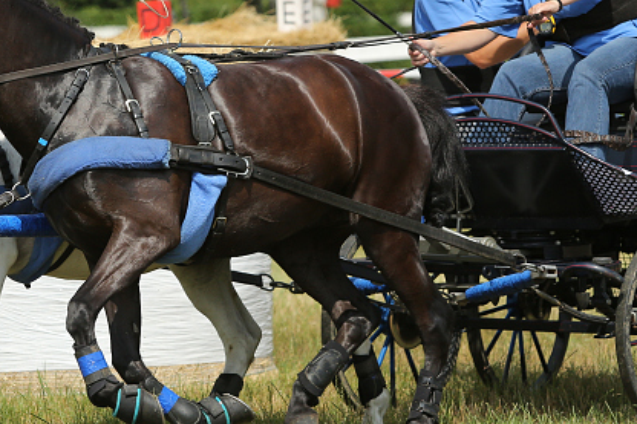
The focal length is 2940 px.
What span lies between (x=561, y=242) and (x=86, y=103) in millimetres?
3316

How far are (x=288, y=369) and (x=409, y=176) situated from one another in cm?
419

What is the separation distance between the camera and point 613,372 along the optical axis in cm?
1594

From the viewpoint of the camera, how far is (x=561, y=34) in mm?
13453

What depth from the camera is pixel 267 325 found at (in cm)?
1608

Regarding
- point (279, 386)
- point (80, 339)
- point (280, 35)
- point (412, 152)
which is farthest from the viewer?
point (280, 35)

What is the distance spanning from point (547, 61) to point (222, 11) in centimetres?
1014

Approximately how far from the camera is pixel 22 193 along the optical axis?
437 inches

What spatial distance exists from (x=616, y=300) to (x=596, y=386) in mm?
1244

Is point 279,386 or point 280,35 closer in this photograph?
point 279,386

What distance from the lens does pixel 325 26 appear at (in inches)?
842

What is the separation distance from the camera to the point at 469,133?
12765 millimetres

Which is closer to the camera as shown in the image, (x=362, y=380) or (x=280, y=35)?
(x=362, y=380)

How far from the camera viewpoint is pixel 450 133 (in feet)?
41.1

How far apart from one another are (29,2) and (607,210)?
2757mm

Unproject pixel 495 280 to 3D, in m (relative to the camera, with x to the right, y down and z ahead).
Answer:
(0.75, 0.29, 12.44)

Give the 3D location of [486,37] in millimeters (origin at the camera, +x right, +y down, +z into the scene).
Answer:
(786, -819, 13782)

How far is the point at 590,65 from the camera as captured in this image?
501 inches

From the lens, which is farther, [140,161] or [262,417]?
[262,417]

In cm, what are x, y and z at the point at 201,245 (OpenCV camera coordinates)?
(-44, 13, 1092)

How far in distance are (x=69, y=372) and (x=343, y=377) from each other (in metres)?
1.51

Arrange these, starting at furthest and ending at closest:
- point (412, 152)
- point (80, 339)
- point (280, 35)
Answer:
point (280, 35) → point (412, 152) → point (80, 339)

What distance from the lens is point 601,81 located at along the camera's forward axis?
12703 mm
